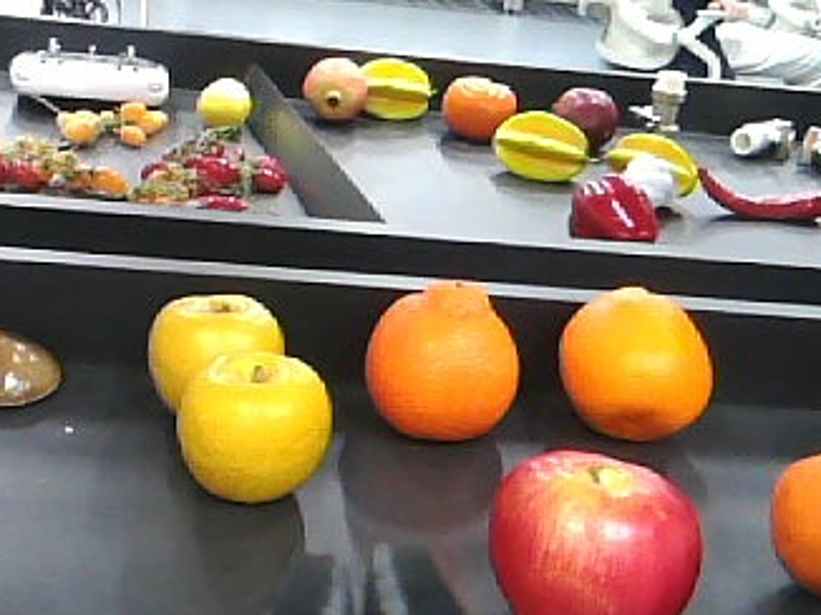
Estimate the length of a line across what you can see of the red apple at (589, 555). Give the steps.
Real size ≈ 9.5 cm
Edge pixels: (488, 538), (697, 573)
Size in the image = √((697 − 488)² + (573 − 538)²) = 212 px
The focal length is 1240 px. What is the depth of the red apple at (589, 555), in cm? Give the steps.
Distance from the camera = focal length × real size / size in the image = 1240 × 9.5 / 212 = 55.6 cm
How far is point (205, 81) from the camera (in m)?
1.553
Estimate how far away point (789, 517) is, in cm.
64.7
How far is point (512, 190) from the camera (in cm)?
131.6
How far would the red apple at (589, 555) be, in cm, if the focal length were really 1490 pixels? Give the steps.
Distance from the camera = focal length × real size / size in the image = 1490 × 9.5 / 212 = 66.8 cm
